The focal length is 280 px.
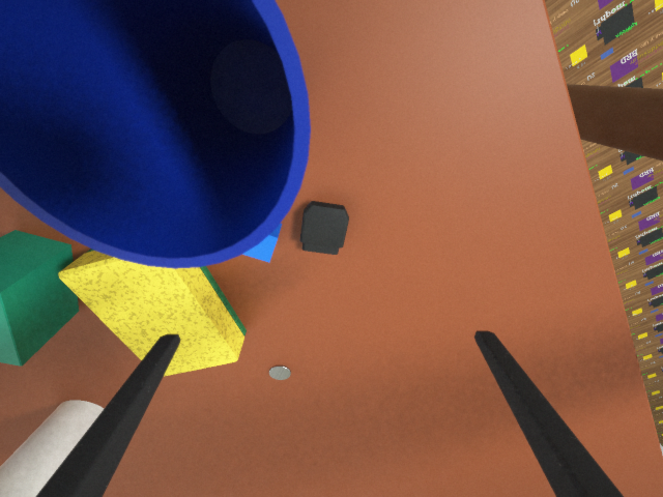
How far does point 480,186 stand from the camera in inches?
6.81

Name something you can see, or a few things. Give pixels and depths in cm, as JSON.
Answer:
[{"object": "sponge", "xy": [160, 309], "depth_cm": 18.1}, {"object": "block", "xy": [32, 294], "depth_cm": 17.0}, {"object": "coin", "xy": [280, 372], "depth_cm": 26.2}, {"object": "plug", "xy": [323, 227], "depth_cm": 17.5}, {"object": "cup", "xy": [152, 123], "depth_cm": 9.9}]

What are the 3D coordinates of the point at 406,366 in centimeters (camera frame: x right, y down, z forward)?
(7.0, 10.9, 26.3)

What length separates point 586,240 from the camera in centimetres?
19.4

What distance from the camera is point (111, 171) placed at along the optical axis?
7.9cm

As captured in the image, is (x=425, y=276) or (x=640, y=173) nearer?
(x=425, y=276)

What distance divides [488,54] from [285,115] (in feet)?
0.34

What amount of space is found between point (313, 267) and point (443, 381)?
18.4 centimetres

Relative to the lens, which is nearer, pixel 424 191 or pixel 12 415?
pixel 424 191

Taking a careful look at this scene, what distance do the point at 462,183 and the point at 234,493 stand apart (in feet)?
1.68

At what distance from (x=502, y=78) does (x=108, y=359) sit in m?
0.36

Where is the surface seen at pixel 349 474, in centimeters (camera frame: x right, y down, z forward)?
(2.5, 30.6, 38.5)

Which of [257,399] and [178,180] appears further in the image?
[257,399]

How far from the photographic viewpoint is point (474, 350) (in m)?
0.25

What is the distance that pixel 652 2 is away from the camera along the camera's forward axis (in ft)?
2.01

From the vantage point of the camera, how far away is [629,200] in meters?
0.86

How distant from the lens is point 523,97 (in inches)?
5.82

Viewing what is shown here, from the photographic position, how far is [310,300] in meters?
0.22
